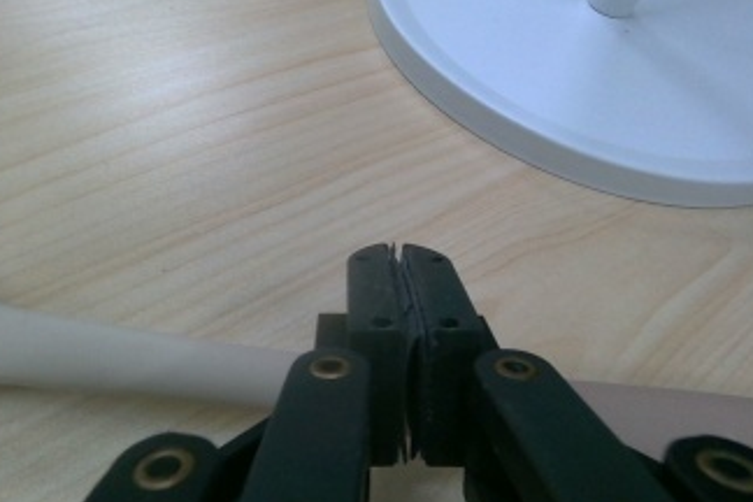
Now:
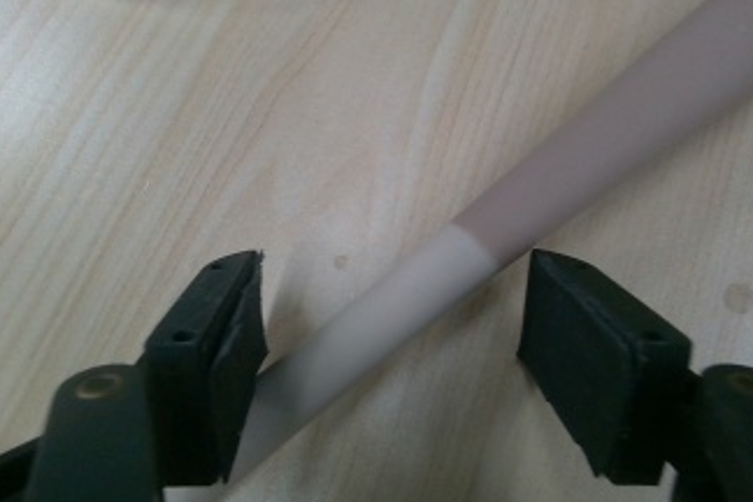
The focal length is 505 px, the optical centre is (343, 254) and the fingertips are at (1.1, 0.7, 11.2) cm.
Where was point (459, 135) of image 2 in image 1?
[664, 379]
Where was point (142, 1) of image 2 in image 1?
[449, 126]
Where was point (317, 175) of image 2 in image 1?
[530, 333]
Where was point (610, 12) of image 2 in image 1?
out of view
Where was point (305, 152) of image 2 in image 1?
[528, 309]
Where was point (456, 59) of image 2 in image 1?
[682, 318]
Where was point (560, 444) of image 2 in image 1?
out of view
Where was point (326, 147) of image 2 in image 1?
[547, 316]
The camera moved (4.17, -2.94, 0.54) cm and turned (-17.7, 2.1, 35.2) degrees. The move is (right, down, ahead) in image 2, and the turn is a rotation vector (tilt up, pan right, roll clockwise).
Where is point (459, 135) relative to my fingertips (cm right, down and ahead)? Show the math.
Match in image 1: (664, 379)
Lens distortion: small
With the camera's turn undone = (664, 379) rotated by (17.7, -2.1, -35.2) degrees = (615, 26)
Disparity in x = 615 − 459 = 156 px
Pixels from centre = 615 − 343 = 272 px
Depth = (focal length × move right − pixels from centre × move ahead) / disparity = (505 × 4.17 − 272 × 0.54) / 156 = (2105.85 − 146.88) / 156 = 1958.97 / 156 = 12.6 cm
Right of the camera = (x − centre x) × depth / focal length = (459 − 343) × 12.6 / 505 = 2.9 cm
Down from the camera = (y − centre y) × depth / focal length = (135 − 254) × 12.6 / 505 = -3.0 cm
From the fingertips = (right, down, depth) − fingertips = (2.9, -3.0, 12.6) − (1.1, 0.7, 11.2) = (1.8, -3.7, 1.4) cm
Between the fingers? no
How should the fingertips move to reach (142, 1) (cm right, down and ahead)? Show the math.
Match in image 1: (449, 126)
Lens distortion: small
With the camera's turn undone = (449, 126) rotated by (17.7, -2.1, -35.2) degrees = (287, -90)
Disparity in x = 287 − 142 = 145 px
Pixels from centre = 287 − 343 = -56 px
Depth = (focal length × move right − pixels from centre × move ahead) / disparity = (505 × 4.17 − (-56) × 0.54) / 145 = (2105.85 − (-30.24)) / 145 = 2136.09 / 145 = 14.7 cm
Right of the camera = (x − centre x) × depth / focal length = (142 − 343) × 14.7 / 505 = -5.9 cm
Down from the camera = (y − centre y) × depth / focal length = (1 − 254) × 14.7 / 505 = -7.4 cm
From the fingertips = (right, down, depth) − fingertips = (-5.9, -7.4, 14.7) − (1.1, 0.7, 11.2) = (-7.0, -8.1, 3.5) cm
Between the fingers? no
